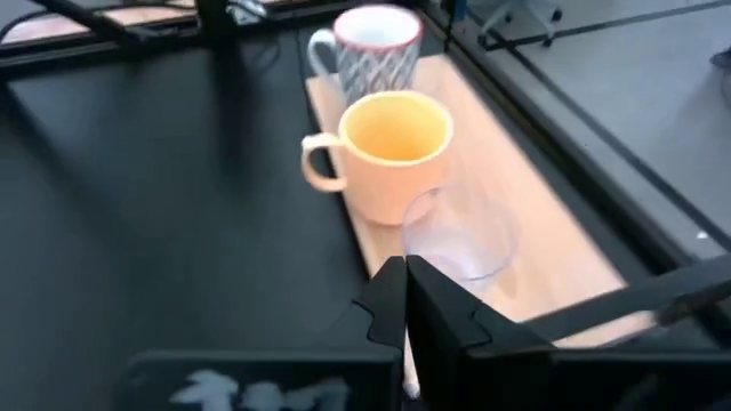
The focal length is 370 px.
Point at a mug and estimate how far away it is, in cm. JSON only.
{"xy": [392, 140], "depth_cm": 32.5}
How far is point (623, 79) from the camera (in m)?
1.772
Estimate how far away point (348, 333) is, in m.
0.062
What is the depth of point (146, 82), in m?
0.540
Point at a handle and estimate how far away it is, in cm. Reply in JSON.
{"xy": [328, 184], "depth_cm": 33.4}
